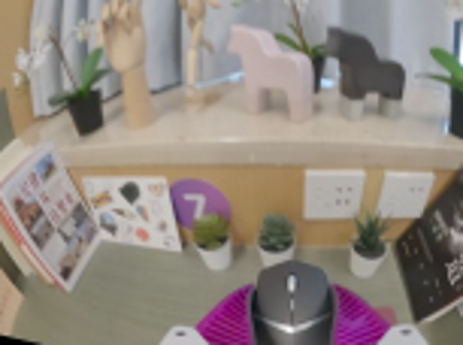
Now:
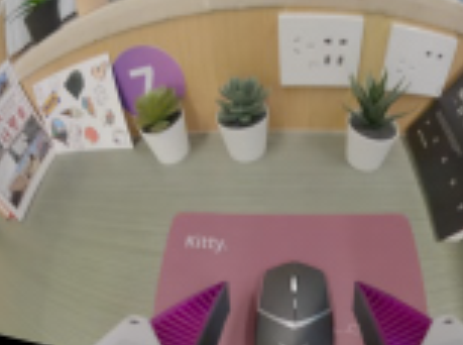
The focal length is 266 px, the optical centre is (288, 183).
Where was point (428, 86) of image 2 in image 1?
[411, 211]
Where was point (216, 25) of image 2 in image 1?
[258, 174]
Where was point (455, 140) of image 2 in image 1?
[429, 251]
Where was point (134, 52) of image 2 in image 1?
[190, 182]
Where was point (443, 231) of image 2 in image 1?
[419, 315]
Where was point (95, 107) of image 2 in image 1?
[149, 215]
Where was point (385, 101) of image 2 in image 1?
[379, 230]
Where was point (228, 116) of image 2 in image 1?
[266, 243]
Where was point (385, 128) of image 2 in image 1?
[378, 249]
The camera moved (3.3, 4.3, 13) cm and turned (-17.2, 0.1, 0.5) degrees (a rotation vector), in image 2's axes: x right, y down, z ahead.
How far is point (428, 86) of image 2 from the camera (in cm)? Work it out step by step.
Same point in image 1: (411, 211)
Lens distortion: too large to triangulate
Depth by eye ≈ 28.6 cm
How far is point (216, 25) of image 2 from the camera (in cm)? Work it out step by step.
Same point in image 1: (258, 174)
Lens distortion: too large to triangulate
Depth by eye ≈ 24.4 cm
